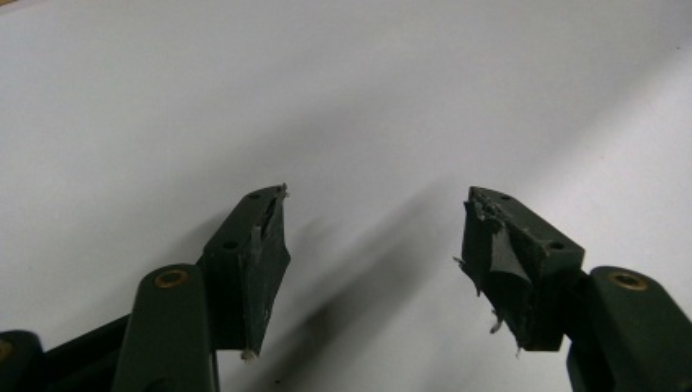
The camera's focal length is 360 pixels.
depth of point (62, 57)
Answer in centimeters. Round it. 13 cm.
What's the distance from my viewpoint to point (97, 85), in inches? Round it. 5 in.
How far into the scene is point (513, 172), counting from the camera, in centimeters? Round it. 15 cm.
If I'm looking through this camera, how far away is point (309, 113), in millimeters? 140 mm.
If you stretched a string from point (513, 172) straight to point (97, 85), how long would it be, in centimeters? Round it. 16 cm.
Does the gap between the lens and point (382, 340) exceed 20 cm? No.
